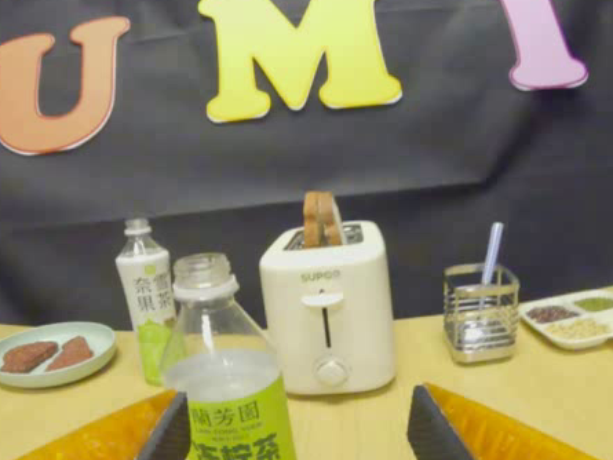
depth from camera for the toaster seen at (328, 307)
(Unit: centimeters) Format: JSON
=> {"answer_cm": 39.7}
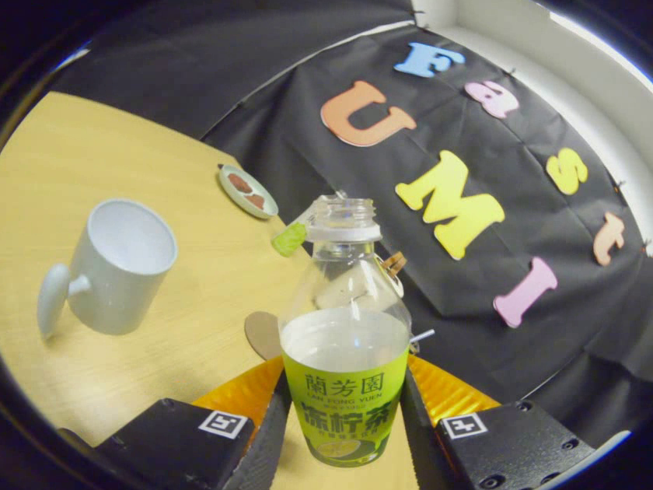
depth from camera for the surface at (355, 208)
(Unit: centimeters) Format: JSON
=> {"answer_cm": 10.4}
